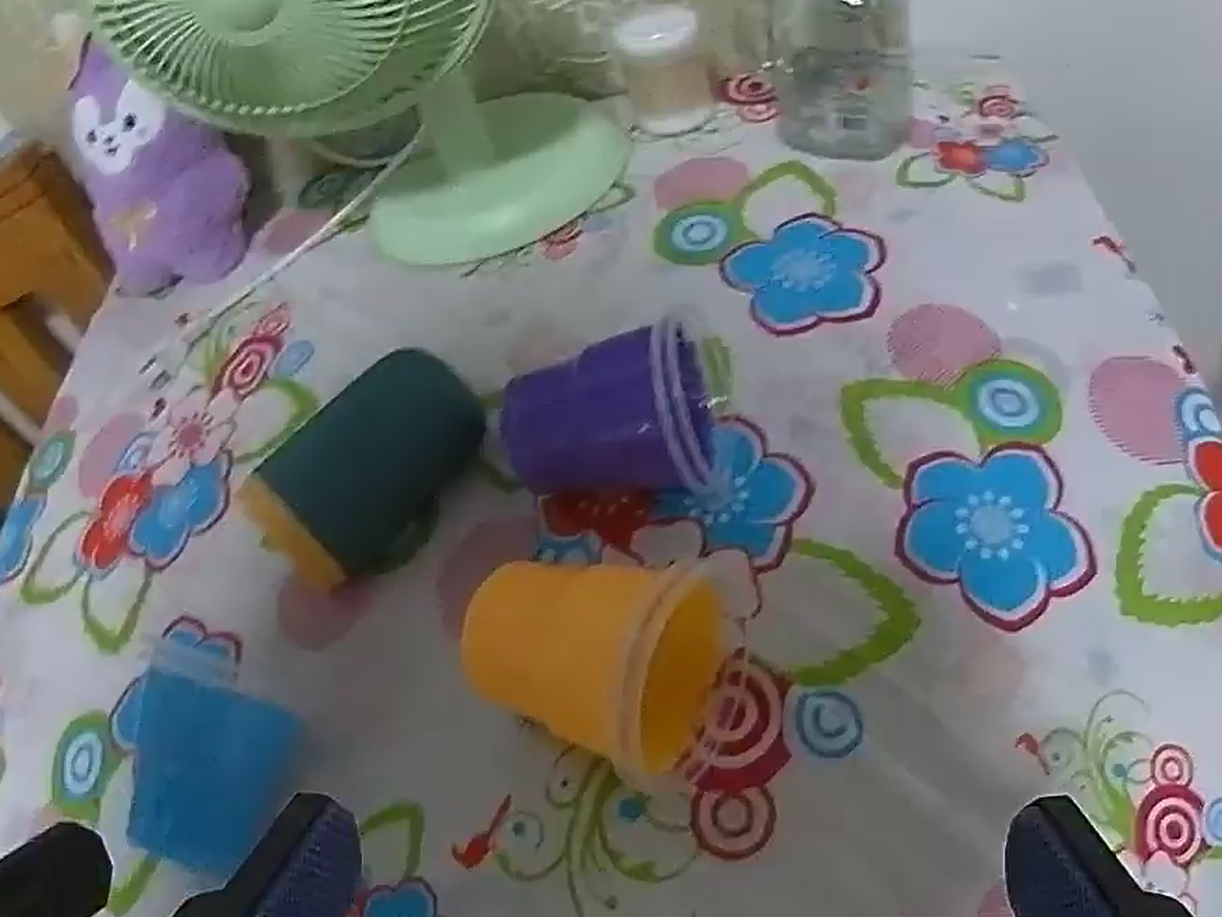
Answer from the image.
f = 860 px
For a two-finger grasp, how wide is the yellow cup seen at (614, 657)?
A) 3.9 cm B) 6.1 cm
B
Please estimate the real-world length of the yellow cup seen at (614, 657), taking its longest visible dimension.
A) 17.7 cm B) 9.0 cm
B
